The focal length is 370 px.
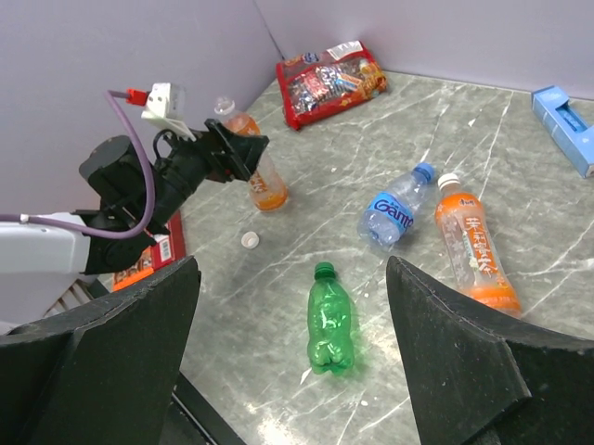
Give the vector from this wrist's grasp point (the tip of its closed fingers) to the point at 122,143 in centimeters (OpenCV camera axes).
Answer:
(-20.3, -10.7, 26.8)

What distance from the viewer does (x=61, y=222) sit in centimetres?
39.7

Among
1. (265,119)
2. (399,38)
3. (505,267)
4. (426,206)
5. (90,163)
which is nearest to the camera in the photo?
(90,163)

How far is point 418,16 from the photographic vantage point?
2.141ft

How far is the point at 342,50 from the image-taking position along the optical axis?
77.8 centimetres

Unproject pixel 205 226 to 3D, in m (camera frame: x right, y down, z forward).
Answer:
(-0.195, 0.012, 0.723)

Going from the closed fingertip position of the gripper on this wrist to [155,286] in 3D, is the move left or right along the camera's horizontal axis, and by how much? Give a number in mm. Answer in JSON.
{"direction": "left", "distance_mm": 39}

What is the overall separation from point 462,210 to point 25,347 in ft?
1.61

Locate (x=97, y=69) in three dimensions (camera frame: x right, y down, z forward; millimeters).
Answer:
(-372, -272, 653)

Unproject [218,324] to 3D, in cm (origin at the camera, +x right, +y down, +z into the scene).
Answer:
(-13.8, 16.8, 59.1)

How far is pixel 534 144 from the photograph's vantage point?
565mm

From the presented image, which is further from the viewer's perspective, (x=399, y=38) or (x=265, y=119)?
(x=265, y=119)

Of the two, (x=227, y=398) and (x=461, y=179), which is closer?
(x=227, y=398)

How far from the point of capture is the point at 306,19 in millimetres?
817

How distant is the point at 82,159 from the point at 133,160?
0.36m

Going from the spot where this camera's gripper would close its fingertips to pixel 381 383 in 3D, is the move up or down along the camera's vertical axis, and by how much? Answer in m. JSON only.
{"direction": "down", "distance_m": 0.188}

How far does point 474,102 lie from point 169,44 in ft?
1.98

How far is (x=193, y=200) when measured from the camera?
0.78 meters

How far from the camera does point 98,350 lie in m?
0.08

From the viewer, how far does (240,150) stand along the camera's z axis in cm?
51.3

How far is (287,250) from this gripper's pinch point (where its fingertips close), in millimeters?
474

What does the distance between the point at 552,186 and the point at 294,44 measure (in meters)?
0.67

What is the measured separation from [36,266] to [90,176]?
11.3 cm

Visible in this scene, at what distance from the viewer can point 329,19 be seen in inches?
30.78

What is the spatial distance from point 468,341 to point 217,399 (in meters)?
0.53

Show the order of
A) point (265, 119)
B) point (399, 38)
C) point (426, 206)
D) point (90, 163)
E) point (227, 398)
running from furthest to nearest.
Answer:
point (265, 119) → point (399, 38) → point (426, 206) → point (227, 398) → point (90, 163)
